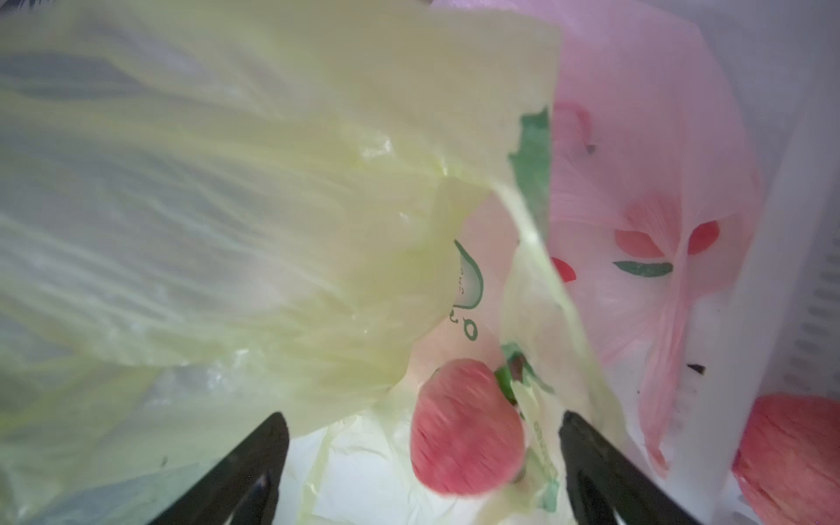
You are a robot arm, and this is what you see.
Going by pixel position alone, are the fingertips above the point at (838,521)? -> yes
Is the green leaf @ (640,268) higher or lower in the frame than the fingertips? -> higher
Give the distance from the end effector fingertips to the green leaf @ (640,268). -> 19.8 centimeters
